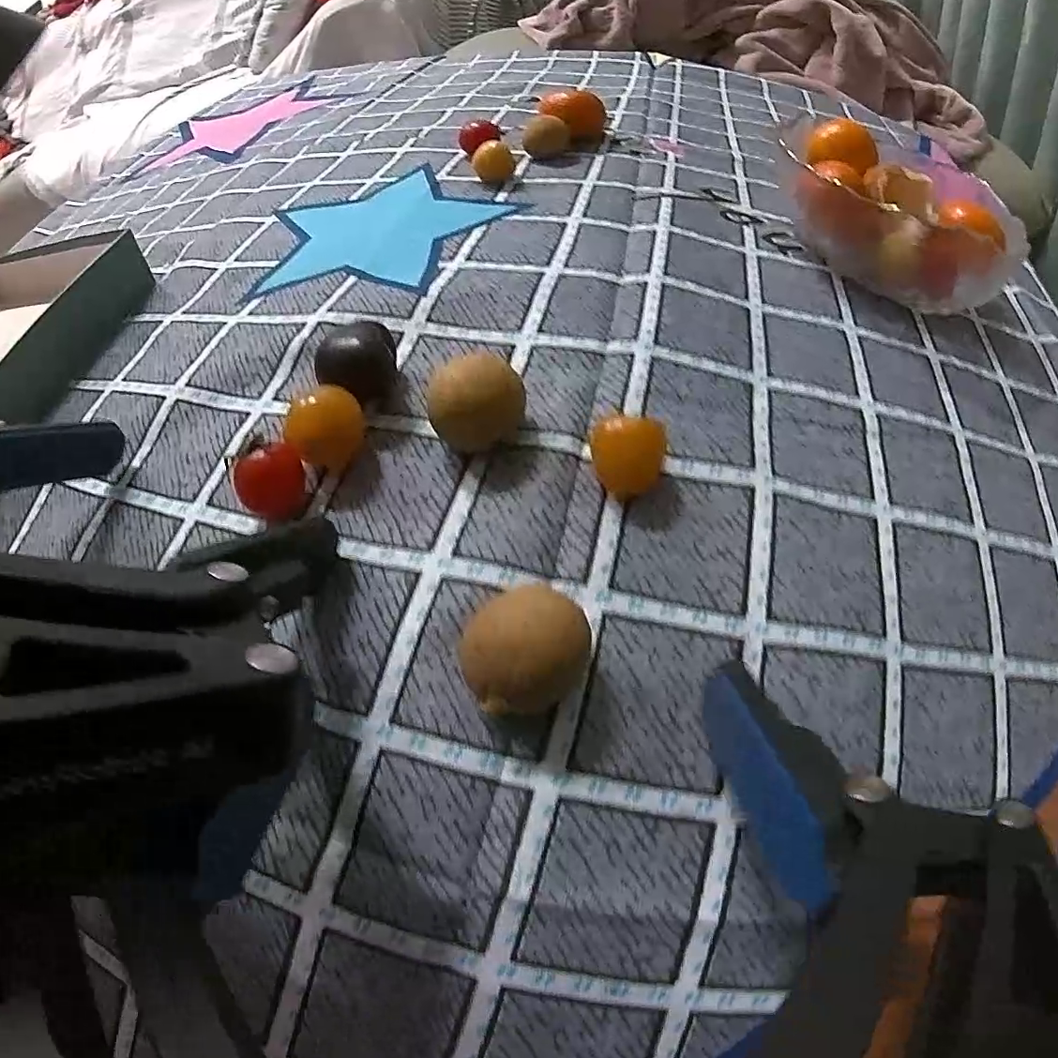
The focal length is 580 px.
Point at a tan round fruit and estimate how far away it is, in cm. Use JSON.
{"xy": [523, 651], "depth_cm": 10.6}
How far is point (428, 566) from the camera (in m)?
0.139
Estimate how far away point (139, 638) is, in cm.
6.7
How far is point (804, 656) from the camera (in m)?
0.120
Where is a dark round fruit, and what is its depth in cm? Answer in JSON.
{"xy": [357, 355], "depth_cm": 15.7}
